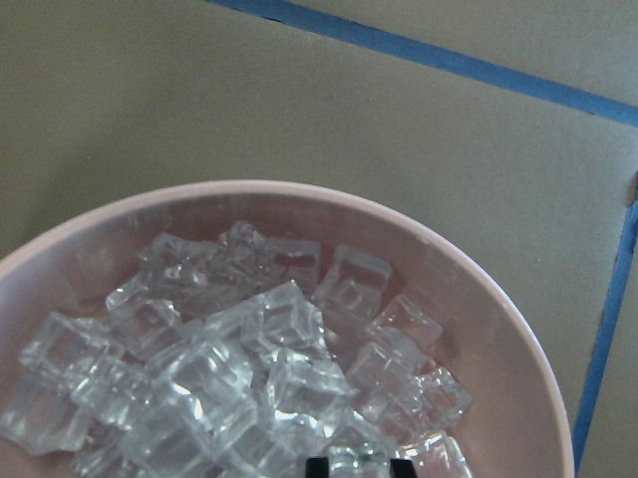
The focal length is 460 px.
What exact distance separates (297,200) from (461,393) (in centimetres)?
11.3

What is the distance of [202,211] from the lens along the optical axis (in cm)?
14.1

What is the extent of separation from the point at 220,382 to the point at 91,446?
60 millimetres

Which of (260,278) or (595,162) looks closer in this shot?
(260,278)

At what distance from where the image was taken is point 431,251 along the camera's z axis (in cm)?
13.5

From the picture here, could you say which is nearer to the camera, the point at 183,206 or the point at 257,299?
the point at 183,206

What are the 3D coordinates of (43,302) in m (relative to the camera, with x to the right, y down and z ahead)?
(-0.088, 0.021, 0.146)

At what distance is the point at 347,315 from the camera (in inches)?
6.98

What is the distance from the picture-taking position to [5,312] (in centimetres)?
13.0

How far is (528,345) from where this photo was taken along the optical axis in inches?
5.40

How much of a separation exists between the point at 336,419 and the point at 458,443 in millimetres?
62

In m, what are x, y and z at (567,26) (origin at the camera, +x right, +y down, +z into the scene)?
(0.128, -0.109, 0.237)

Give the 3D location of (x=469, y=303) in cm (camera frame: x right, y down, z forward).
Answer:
(4.8, 2.1, 14.9)

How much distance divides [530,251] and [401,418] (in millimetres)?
120

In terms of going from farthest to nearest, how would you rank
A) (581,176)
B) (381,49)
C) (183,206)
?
(581,176) → (381,49) → (183,206)

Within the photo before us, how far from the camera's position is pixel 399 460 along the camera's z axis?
5.79 inches

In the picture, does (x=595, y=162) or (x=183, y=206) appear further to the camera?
(x=595, y=162)

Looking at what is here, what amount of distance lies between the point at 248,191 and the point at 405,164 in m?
0.127

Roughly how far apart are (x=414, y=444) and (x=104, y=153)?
0.182m

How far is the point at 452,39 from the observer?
22.8 centimetres

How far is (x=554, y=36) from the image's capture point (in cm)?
23.7

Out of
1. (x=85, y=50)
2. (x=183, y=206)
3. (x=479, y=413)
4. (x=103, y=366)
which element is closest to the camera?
(x=183, y=206)

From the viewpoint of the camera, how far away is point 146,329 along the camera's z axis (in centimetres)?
16.9
